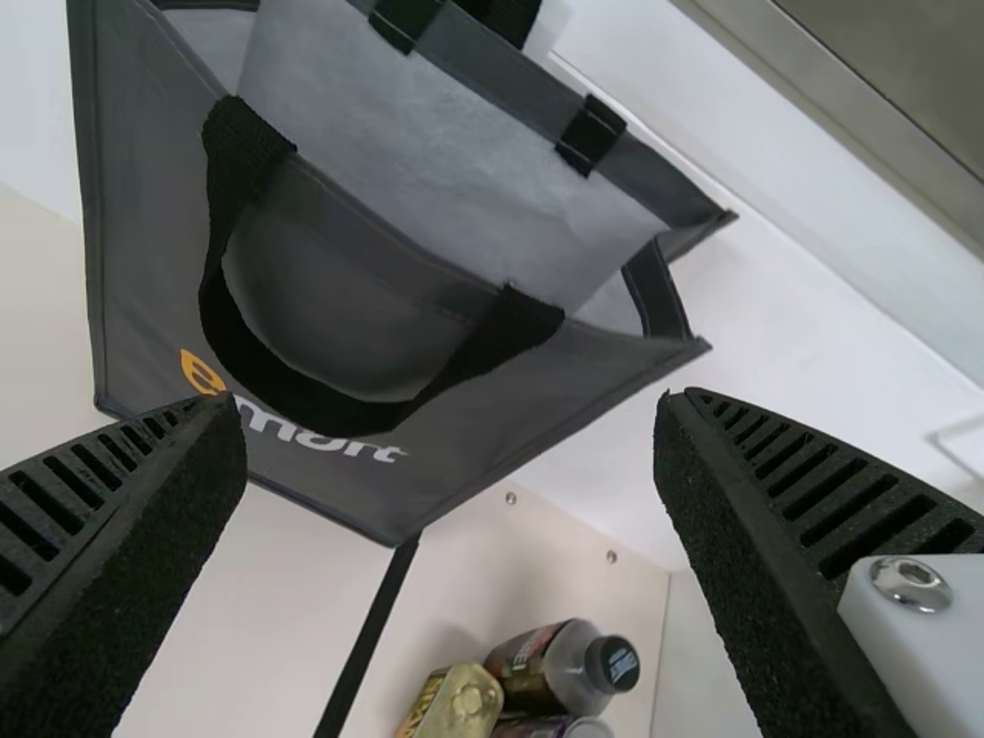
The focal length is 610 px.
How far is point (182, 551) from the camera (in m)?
0.090
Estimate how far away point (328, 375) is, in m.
0.301
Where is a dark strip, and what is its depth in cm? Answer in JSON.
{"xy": [346, 688], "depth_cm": 49.6}
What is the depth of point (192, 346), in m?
0.335
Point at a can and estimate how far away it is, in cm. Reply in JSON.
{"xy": [458, 700], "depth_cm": 49.2}
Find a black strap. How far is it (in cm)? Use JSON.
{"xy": [595, 129], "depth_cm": 32.0}
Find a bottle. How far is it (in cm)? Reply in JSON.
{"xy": [561, 668], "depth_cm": 45.9}
